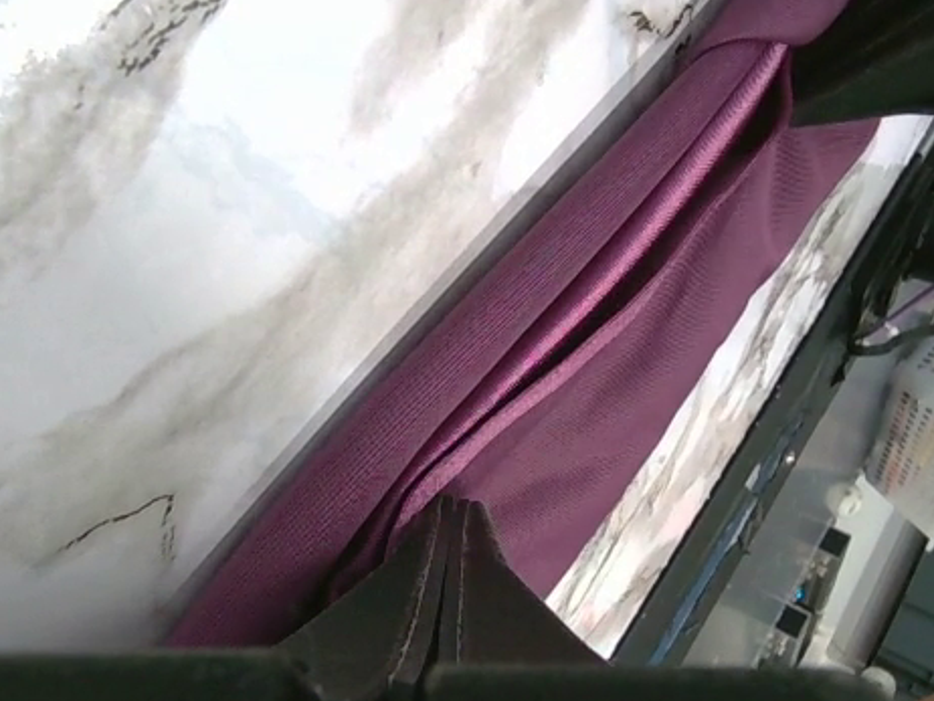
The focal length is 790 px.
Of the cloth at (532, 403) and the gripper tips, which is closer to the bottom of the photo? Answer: the gripper tips
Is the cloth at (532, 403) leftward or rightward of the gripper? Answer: right
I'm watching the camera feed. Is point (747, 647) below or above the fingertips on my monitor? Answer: below
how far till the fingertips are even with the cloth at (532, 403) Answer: 0.022 m
